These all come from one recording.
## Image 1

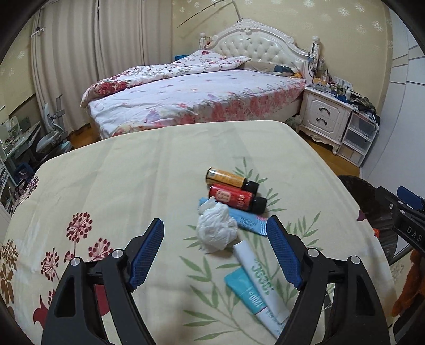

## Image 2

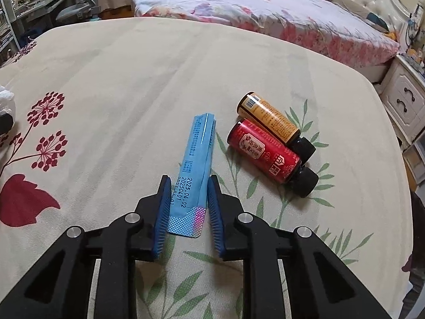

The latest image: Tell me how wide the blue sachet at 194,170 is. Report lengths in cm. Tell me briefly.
To fit around the blue sachet at 194,170, the fingers should spread 1.9cm.

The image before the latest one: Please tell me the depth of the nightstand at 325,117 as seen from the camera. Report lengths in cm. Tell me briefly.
The nightstand at 325,117 appears at a camera distance of 124.0cm.

